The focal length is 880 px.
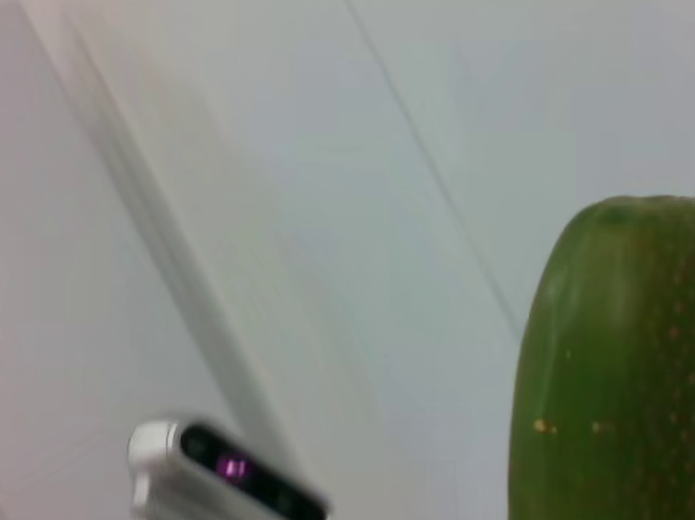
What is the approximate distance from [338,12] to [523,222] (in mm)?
238

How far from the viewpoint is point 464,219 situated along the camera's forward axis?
0.70m

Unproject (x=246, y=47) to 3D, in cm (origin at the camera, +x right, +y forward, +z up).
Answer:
(-9.5, 86.2, 20.3)

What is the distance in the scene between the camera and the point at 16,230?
1.17 metres

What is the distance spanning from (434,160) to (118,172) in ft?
2.00

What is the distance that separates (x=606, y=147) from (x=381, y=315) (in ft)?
1.25

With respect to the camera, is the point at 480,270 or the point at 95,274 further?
the point at 95,274

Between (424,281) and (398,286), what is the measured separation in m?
0.05

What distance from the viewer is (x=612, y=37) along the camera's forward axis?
0.50m

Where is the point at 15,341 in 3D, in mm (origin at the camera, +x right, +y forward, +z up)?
(-421, 1155, -105)

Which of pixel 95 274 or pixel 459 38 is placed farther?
pixel 95 274

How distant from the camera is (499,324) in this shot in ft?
2.35

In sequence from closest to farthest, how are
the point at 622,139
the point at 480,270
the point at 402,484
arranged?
1. the point at 622,139
2. the point at 480,270
3. the point at 402,484

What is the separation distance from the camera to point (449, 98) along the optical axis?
65.3 cm

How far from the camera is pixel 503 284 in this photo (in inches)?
27.14

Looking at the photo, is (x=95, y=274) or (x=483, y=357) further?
(x=95, y=274)

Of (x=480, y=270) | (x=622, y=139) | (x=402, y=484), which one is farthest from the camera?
(x=402, y=484)

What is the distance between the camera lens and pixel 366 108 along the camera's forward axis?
2.466 ft

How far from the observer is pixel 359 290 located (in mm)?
889

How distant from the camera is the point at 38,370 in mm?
1155

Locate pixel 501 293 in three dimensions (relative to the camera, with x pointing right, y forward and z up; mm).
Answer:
(123, 696, -27)

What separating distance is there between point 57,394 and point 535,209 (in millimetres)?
763

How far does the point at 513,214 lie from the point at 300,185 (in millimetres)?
299
